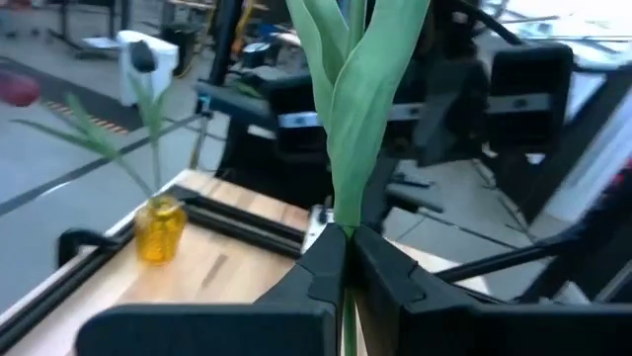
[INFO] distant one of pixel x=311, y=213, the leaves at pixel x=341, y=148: Pixel x=311, y=213
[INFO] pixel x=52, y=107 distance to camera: 2.401 m
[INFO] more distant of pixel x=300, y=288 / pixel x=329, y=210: Pixel x=329, y=210
